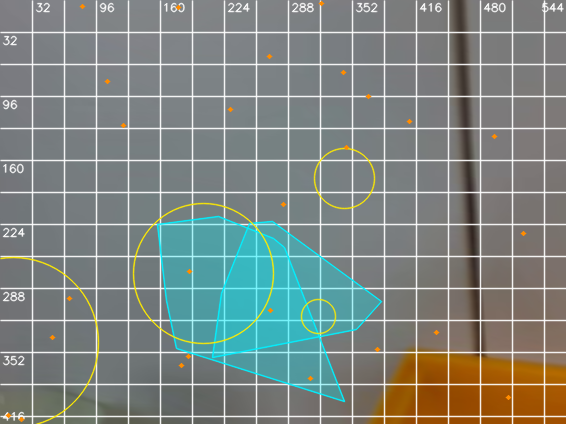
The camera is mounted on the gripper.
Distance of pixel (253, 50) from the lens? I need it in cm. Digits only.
31.0
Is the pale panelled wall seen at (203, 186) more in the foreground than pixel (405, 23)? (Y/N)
N.
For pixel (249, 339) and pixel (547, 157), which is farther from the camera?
pixel (249, 339)
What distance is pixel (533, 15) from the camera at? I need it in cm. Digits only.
25.4
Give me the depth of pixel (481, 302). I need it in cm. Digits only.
31.2
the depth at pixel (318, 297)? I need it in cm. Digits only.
35.0
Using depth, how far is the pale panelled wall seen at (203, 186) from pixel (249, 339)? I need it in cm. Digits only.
9.4
